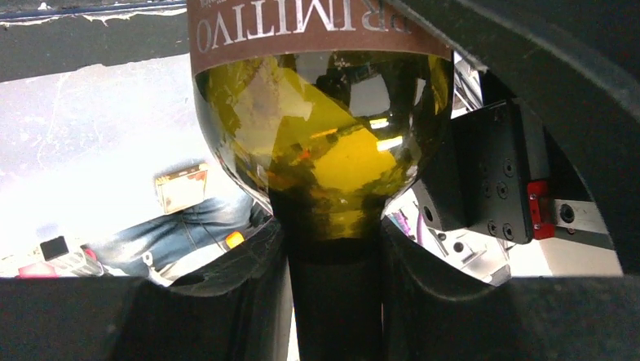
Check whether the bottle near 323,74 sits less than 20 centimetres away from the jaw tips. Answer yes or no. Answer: yes
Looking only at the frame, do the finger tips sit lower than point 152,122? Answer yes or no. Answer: yes
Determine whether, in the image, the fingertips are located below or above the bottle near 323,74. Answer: below
